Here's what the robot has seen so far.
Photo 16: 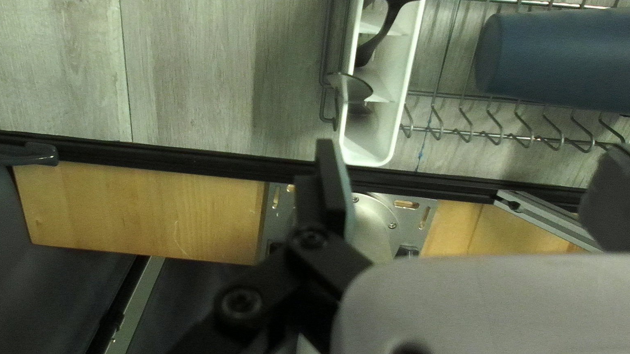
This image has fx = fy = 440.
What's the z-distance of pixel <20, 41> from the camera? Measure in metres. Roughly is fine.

0.41 metres

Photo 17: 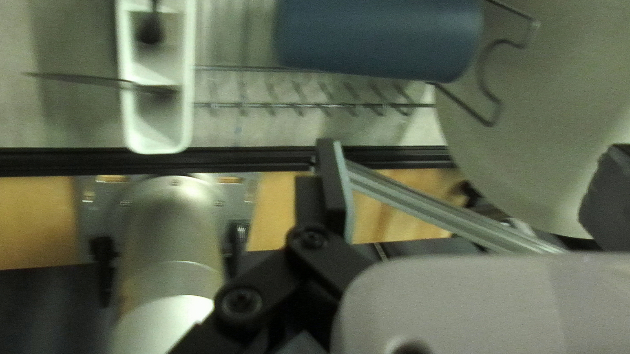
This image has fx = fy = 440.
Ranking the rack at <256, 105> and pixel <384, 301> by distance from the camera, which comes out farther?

the rack at <256, 105>

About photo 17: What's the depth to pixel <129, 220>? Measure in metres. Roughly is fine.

0.46 metres

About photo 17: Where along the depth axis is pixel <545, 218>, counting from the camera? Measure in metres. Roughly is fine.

0.40 metres

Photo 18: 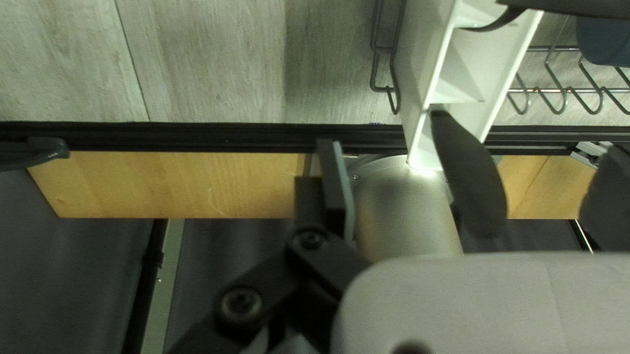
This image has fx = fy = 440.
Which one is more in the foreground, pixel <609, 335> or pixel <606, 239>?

pixel <609, 335>

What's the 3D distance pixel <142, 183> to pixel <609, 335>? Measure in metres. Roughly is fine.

0.46 metres

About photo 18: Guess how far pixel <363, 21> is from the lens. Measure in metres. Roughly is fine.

0.33 metres

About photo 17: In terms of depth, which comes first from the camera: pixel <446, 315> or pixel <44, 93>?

pixel <446, 315>

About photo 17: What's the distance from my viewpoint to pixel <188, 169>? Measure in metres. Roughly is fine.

0.46 metres

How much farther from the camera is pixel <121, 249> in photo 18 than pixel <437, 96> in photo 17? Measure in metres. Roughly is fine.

0.15 metres

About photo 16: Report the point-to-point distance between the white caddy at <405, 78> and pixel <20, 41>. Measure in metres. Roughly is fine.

0.37 metres

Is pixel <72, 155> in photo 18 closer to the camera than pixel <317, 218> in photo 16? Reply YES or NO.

NO

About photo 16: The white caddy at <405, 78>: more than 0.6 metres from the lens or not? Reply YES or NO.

NO

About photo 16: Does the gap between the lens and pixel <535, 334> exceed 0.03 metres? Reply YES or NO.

YES

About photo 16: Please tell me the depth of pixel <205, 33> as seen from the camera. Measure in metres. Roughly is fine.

0.40 metres

